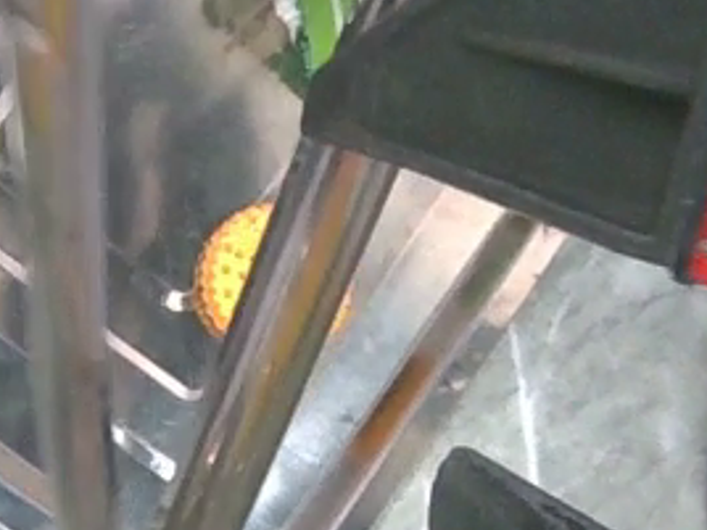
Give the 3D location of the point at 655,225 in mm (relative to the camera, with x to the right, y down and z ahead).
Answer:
(40, -5, 165)

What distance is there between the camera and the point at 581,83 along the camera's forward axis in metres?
0.181

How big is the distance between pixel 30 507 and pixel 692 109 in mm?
243

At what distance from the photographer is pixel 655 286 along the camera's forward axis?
0.416 meters

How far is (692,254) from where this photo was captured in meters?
0.154

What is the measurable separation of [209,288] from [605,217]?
202 mm

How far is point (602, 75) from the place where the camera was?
0.175 m

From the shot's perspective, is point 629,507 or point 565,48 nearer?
point 565,48

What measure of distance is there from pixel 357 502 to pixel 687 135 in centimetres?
23.3

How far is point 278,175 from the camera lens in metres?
0.375

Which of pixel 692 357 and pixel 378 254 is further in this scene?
pixel 692 357

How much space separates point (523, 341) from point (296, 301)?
0.191 meters

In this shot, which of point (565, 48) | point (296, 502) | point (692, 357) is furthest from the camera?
point (692, 357)

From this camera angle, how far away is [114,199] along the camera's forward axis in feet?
1.175

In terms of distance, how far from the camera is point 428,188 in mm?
393

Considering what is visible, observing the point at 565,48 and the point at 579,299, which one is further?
the point at 579,299

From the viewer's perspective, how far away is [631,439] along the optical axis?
0.407m

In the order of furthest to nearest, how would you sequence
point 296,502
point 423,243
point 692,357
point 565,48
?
point 692,357
point 423,243
point 296,502
point 565,48

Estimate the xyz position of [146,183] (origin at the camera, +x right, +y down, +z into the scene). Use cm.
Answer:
(-6.7, -2.6, 36.2)

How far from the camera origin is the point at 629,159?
17.5 centimetres

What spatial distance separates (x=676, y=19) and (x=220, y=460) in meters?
0.120

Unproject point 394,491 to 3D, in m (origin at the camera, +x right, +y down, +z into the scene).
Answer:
(0.012, 0.074, 0.374)

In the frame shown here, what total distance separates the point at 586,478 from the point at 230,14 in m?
0.196
